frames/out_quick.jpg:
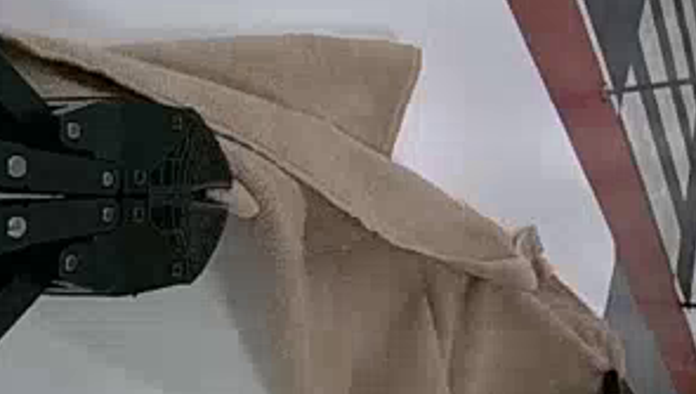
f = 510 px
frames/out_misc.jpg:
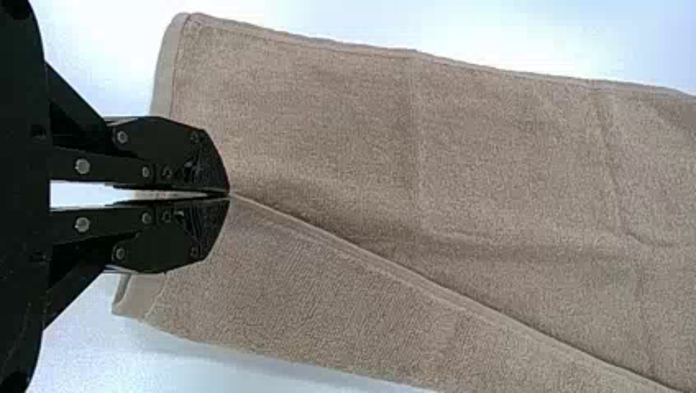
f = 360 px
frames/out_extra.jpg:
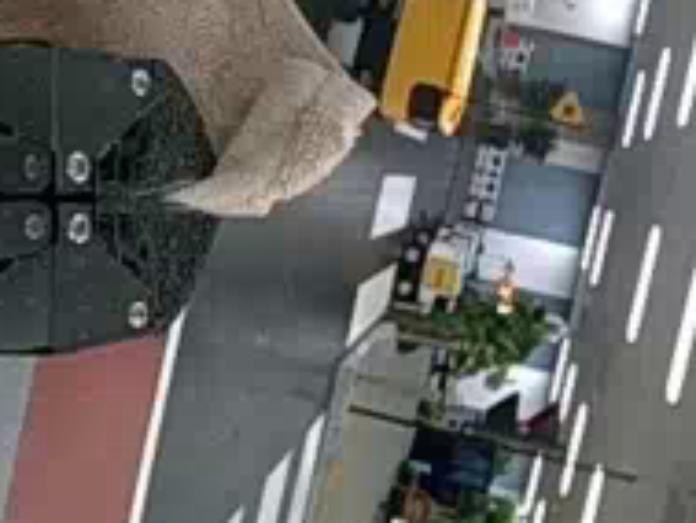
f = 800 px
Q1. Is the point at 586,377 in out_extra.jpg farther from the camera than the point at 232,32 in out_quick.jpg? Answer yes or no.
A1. yes

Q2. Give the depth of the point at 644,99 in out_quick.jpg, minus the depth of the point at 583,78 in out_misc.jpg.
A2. 3.7 metres

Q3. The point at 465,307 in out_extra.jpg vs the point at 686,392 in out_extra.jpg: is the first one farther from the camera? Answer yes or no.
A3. yes

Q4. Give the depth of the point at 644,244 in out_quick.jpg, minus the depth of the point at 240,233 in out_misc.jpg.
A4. 3.8 metres

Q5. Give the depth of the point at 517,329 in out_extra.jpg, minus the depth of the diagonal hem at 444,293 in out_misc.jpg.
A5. 9.0 metres

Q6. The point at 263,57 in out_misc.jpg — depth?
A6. 0.3 metres

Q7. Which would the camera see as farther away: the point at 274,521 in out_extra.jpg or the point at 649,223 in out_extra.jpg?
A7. the point at 649,223 in out_extra.jpg

